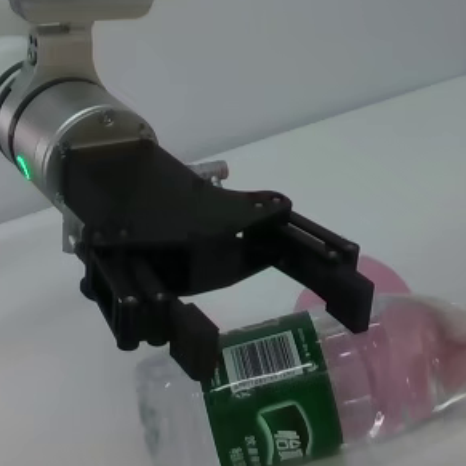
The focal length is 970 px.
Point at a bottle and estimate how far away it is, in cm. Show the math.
Position in the image: (305, 389)
Endpoints: (320, 309), (356, 442)
Size in the image = √((356 - 320)² + (442 - 309)²) = 138 px
Physical size ≈ 5.6 cm
Depth = focal length · physical size / size in the image = 970 · 5.6 / 138 = 39.4 cm
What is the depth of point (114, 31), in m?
0.913
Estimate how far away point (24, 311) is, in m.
0.672
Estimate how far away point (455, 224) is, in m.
0.646
